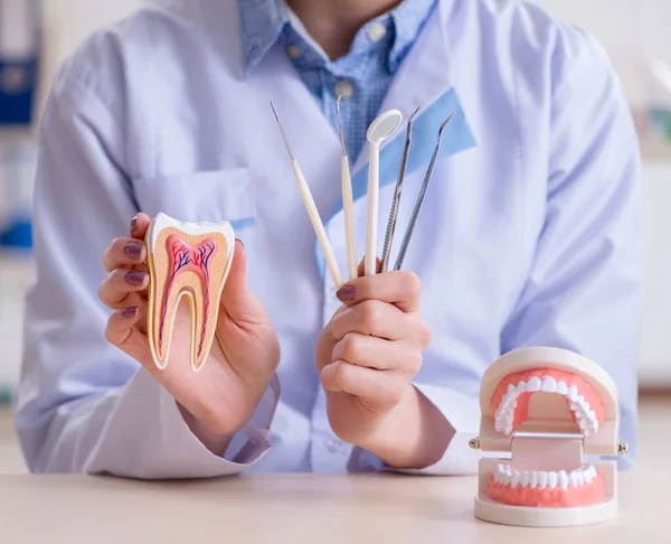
Estimate how far from the lens the tooth model at (547, 440) is.
Answer:
87.8 cm
If you measured from the camera, would the dental instrument at (311, 209) or the surface at (587, 64) be closer?
Answer:
the dental instrument at (311, 209)
Is the dental mirror at less than 58 cm from the camera? Write 1 for yes and 0 for no.
Answer:
0
How much distance lies between the dental mirror at (374, 176) and the dental instrument at (311, 209), point to point?
Answer:
4.3 cm
Checking: how far is the surface at (508, 423) from my camera right now?
Answer:
86.9 cm
Camera-to-surface at (389, 157) range?
Answer:
112.9 cm
Say the depth of the surface at (473, 197).
Answer:
115.0 cm
